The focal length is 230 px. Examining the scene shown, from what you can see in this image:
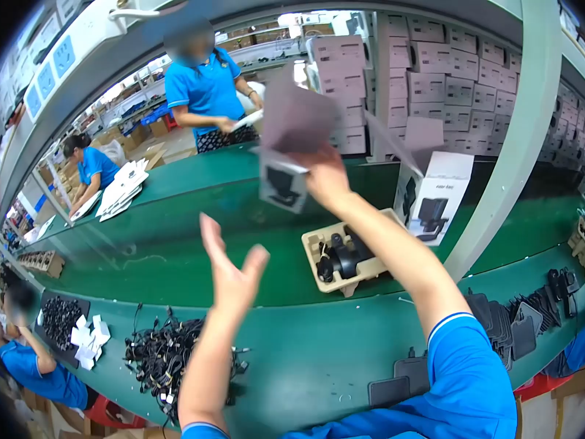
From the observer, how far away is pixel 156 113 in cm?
347.0

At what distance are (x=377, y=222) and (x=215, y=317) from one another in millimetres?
282

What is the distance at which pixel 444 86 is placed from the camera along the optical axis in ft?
1.830

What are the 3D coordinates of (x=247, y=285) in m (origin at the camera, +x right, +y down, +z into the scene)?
(-0.064, 0.090, 0.297)

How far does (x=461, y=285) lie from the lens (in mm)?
435

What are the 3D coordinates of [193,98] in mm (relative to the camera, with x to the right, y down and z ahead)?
(-514, -619, 948)

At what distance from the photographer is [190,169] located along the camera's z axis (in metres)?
1.154

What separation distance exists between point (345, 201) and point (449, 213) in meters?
0.295

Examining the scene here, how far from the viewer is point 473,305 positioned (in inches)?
14.12

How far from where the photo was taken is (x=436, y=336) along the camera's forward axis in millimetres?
205

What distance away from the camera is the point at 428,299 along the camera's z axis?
249 millimetres

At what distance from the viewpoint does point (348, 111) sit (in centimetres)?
72.0

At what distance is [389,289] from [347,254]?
14.7cm

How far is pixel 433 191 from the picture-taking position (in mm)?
396

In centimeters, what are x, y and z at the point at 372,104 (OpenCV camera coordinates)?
(26.8, -40.1, 66.6)
